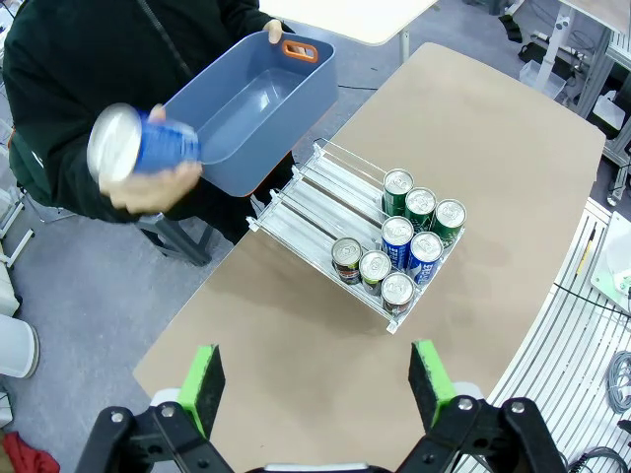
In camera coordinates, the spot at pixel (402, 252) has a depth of 22.5 inches.
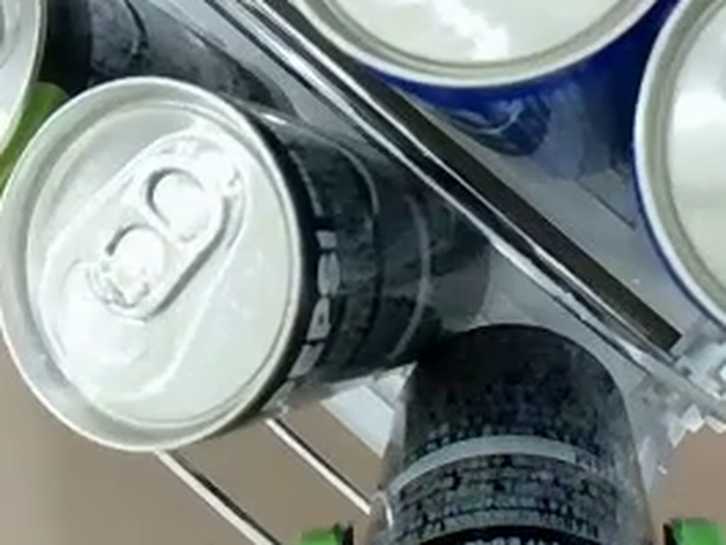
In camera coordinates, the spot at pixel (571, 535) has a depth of 4.8 inches.
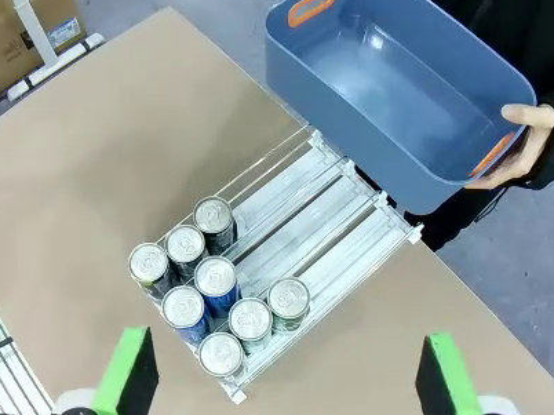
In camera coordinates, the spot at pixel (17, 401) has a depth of 30.2 inches.
